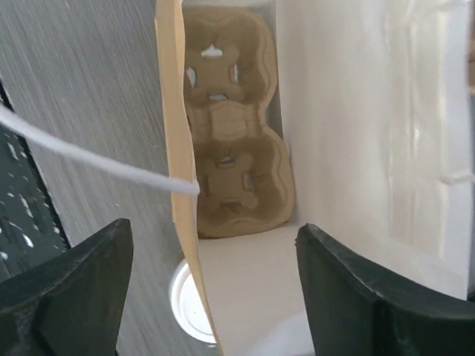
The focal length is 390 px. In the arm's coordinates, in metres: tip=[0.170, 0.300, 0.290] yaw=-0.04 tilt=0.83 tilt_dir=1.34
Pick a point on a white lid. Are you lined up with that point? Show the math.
White lid: at (190, 315)
Spot straight below the gripper: (166, 183)
Gap right in the image ≈ 0.013 m
Gap up in the image ≈ -0.107 m
Image right, in the arm's axes = (cos(yaw), sin(yaw)) = (cos(-0.04), sin(-0.04)) = (0.999, -0.040)
Image up, in the arm's axes = (-sin(yaw), cos(yaw)) = (0.040, 0.999)
Move = gap right × image right + gap up × image up = 0.013 × (0.999, -0.040) + (-0.107) × (0.040, 0.999) = (0.009, -0.107) m
Target = tip + move = (0.170, 0.300) + (0.009, -0.107) = (0.179, 0.193) m
Distance to move = √(0.009² + (-0.107)²) = 0.107 m
Lined up (within 0.02 m)? 0.107 ≥ 0.02, so no
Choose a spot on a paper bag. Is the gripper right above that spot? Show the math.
Paper bag: at (372, 49)
Spot straight below the gripper: (166, 183)
Gap right in the image ≈ 0.105 m
Gap up in the image ≈ 0.090 m
Image right, in the arm's axes = (cos(yaw), sin(yaw)) = (cos(-0.04), sin(-0.04)) = (0.999, -0.040)
Image up, in the arm's axes = (-sin(yaw), cos(yaw)) = (0.040, 0.999)
Move = gap right × image right + gap up × image up = 0.105 × (0.999, -0.040) + 0.090 × (0.040, 0.999) = (0.108, 0.086) m
Target = tip + move = (0.170, 0.300) + (0.108, 0.086) = (0.278, 0.386) m
Distance to move = √(0.108² + 0.086²) = 0.138 m
Lined up (within 0.02 m)? 0.138 ≥ 0.02, so no
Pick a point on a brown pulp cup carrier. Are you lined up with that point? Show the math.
Brown pulp cup carrier: at (247, 198)
Spot straight below the gripper: (166, 183)
Gap right in the image ≈ 0.078 m
Gap up in the image ≈ -0.015 m
Image right, in the arm's axes = (cos(yaw), sin(yaw)) = (cos(-0.04), sin(-0.04)) = (0.999, -0.040)
Image up, in the arm's axes = (-sin(yaw), cos(yaw)) = (0.040, 0.999)
Move = gap right × image right + gap up × image up = 0.078 × (0.999, -0.040) + (-0.015) × (0.040, 0.999) = (0.077, -0.018) m
Target = tip + move = (0.170, 0.300) + (0.077, -0.018) = (0.247, 0.282) m
Distance to move = √(0.077² + (-0.018)²) = 0.079 m
Lined up (within 0.02 m)? 0.079 ≥ 0.02, so no
